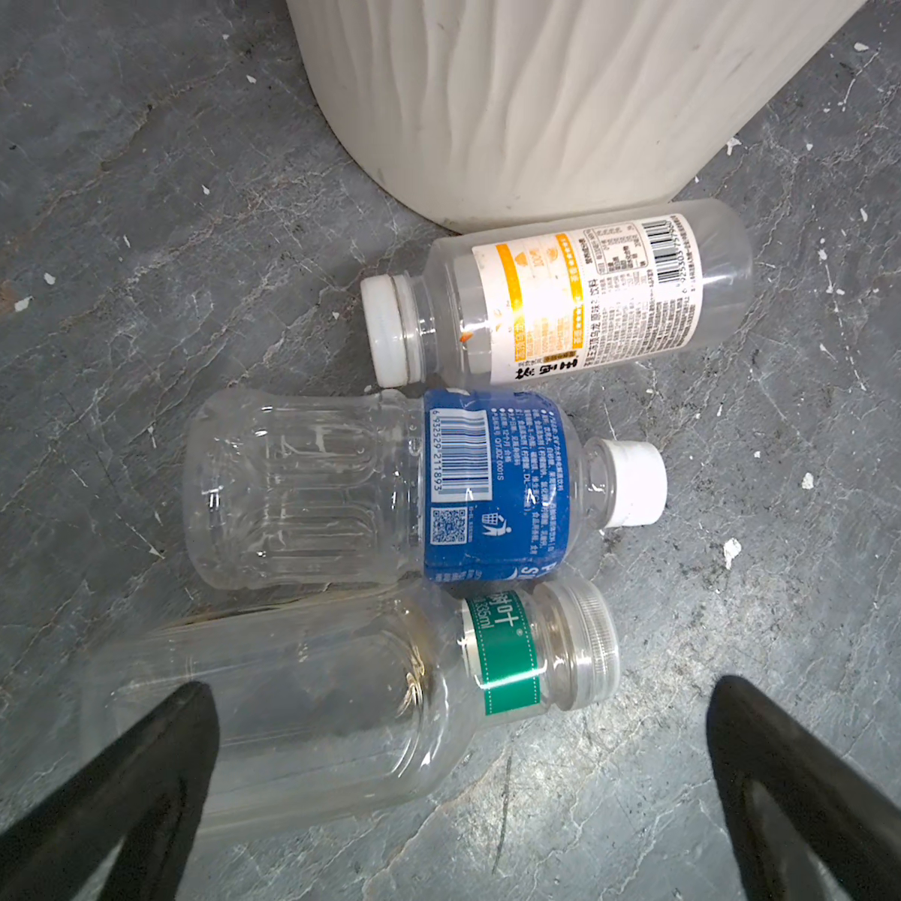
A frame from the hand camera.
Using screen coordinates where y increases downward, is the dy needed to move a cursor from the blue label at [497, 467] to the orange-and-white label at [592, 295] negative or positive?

negative

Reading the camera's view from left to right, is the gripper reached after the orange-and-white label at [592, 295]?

no

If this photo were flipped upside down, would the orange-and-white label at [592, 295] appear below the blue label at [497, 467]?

yes

